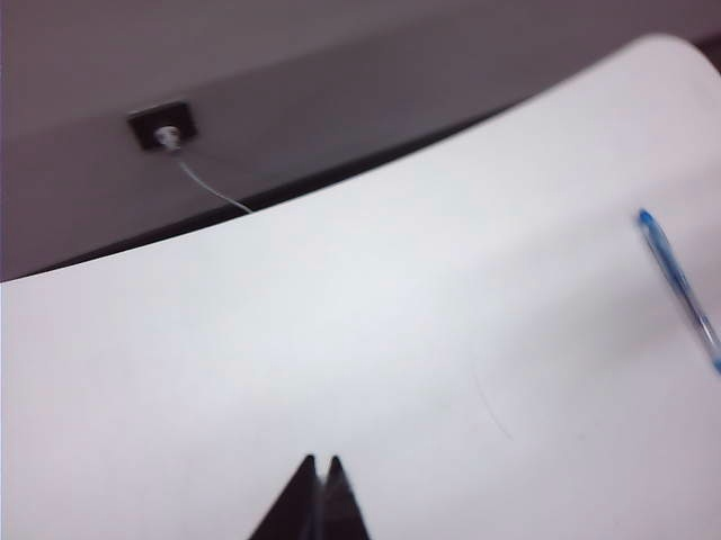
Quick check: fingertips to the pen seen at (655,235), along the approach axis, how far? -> 34 centimetres.
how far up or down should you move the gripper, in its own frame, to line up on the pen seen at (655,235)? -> Down: 11 centimetres.
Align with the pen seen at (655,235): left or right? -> Right.
